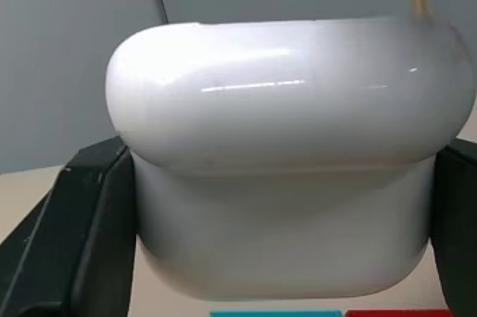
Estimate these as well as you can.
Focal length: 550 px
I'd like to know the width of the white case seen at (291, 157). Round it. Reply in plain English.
A grasp on the white case seen at (291, 157) requires a jaw opening of about 0.04 m.
